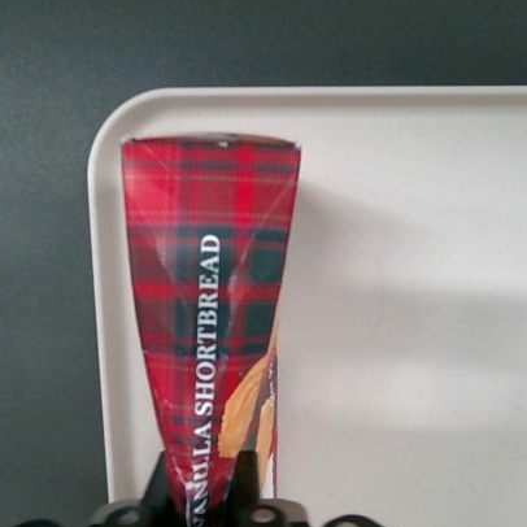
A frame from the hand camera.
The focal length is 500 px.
<question>What is the Euclidean distance from the gripper fingertips to the red cookie box at [207, 255]? Report lengths in centimeters.</question>
<answer>8.4 cm</answer>
